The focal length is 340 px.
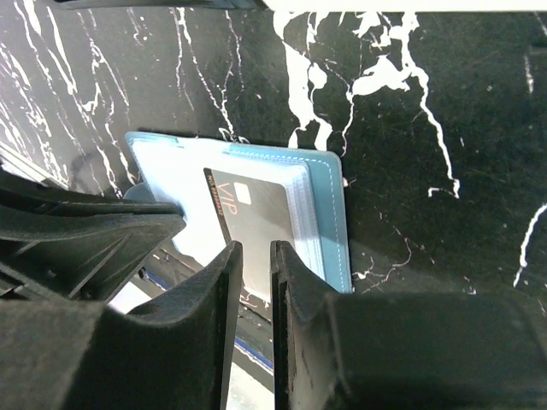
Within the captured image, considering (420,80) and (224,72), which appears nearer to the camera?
(420,80)

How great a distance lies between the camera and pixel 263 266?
0.645ft

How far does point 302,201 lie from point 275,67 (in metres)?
0.057

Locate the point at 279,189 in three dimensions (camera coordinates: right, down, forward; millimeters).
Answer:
(3, -9, 155)

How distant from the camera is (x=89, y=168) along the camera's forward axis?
318 mm

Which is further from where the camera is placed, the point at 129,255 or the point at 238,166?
the point at 129,255

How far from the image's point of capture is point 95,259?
0.645ft

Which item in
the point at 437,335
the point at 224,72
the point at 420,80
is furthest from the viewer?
the point at 224,72

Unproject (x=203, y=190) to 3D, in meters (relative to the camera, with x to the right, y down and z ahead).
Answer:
(-0.041, -0.011, 0.196)

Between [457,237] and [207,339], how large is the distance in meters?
0.097

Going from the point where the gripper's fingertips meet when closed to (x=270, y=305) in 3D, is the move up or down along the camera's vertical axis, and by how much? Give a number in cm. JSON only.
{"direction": "down", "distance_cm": 5.2}

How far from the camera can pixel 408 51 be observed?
0.324 ft

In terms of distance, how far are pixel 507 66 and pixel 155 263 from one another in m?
0.339

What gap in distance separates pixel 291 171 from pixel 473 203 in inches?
2.77

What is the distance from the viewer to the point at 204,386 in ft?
0.229

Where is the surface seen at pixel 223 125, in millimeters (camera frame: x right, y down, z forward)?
(-25, -41, 167)

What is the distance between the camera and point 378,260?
0.151 meters

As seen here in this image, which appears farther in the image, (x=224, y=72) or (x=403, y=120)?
(x=224, y=72)

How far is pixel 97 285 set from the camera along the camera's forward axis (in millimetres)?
208

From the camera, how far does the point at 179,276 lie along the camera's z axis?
327 millimetres

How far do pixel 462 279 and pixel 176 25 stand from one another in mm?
162

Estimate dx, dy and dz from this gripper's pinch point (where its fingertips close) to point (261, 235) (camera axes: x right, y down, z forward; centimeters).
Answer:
(0.2, -0.2, 3.3)

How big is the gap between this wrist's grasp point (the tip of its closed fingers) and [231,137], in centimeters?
5.7

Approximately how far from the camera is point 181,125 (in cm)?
18.8

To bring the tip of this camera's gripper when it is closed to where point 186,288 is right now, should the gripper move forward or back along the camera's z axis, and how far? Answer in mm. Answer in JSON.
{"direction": "back", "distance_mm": 61}

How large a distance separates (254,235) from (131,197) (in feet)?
0.397

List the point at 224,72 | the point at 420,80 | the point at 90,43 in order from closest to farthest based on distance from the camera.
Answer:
the point at 420,80
the point at 224,72
the point at 90,43
